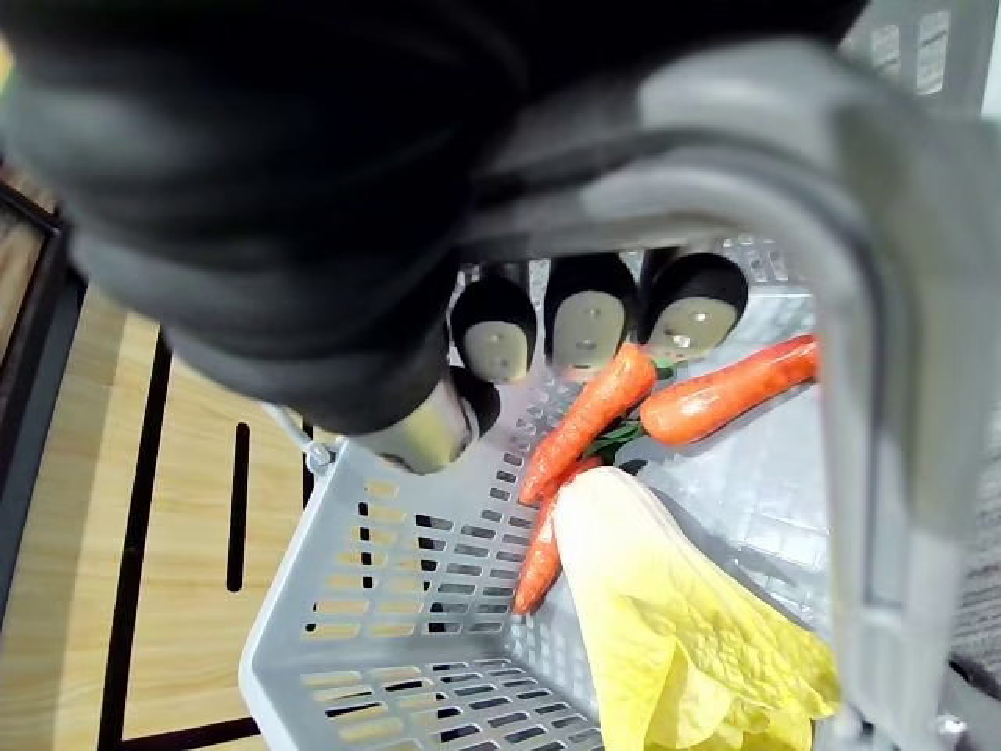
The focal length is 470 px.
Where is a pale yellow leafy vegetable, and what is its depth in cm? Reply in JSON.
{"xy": [699, 665], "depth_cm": 22.4}
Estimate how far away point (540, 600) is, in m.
0.349
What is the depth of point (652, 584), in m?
0.260
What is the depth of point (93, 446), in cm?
77.8
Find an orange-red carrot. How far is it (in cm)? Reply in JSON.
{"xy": [690, 410], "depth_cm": 29.8}
